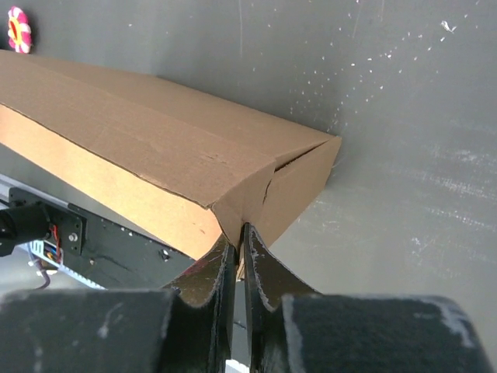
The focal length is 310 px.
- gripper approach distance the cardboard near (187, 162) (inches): 1
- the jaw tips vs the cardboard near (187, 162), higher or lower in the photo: lower
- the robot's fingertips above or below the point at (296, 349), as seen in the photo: above
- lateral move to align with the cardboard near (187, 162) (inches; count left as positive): 1
